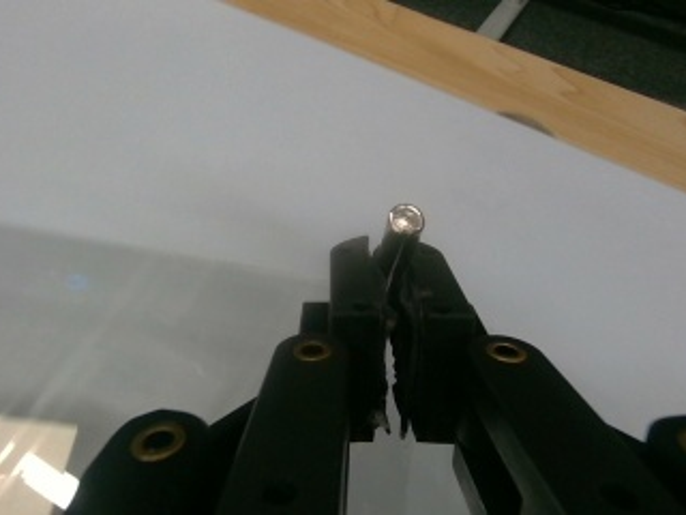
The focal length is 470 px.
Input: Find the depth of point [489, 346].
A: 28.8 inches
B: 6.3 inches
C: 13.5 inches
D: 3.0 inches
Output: D
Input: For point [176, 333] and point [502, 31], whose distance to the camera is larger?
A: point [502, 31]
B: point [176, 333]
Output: A
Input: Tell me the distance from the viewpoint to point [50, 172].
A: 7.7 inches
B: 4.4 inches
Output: A
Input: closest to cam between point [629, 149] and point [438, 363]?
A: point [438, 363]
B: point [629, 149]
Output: A
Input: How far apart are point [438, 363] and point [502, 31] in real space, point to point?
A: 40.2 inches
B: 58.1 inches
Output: B
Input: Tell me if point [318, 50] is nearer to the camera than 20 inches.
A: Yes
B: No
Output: A
